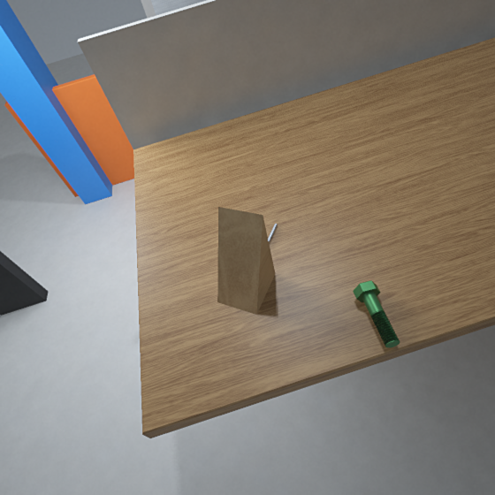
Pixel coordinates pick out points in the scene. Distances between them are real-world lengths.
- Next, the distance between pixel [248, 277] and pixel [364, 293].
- around 16.8 centimeters
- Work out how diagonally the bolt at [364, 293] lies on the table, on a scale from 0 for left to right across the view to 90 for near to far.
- around 80 degrees
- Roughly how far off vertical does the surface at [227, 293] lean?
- around 30 degrees
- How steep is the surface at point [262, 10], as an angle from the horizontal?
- around 90 degrees
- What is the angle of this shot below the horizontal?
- around 49 degrees
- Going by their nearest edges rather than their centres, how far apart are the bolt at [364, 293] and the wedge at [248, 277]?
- around 12.7 centimeters
